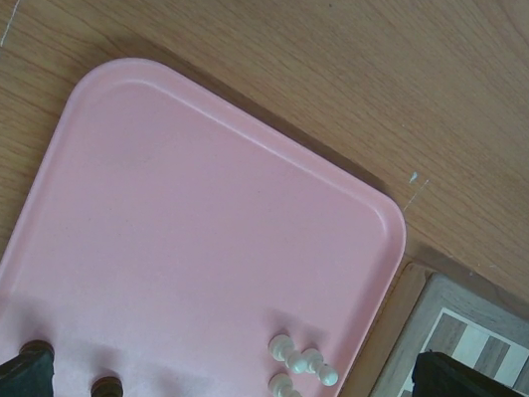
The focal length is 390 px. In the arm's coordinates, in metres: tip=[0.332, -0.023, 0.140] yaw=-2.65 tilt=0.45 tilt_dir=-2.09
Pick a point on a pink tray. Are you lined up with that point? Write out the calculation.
Pink tray: at (184, 236)
Where the gripper would land: (144, 257)
Offset right in the picture ≈ 0.021 m
Offset up in the picture ≈ 0.010 m
Picture right, in the arm's axes = (cos(yaw), sin(yaw)) = (cos(-2.65), sin(-2.65)) = (-0.882, -0.472)
Picture up, in the arm's axes = (-sin(yaw), cos(yaw)) = (0.472, -0.882)
Move = offset right · picture right + offset up · picture up = 0.021 · (-0.882, -0.472) + 0.010 · (0.472, -0.882) = (-0.014, -0.019) m
New position = tip + move = (0.332, -0.023) + (-0.014, -0.019) = (0.318, -0.042) m
Distance to move = √((-0.014)² + (-0.019)²) = 0.024 m
Lined up (within 0.02 m)? 0.024 ≥ 0.02, so no
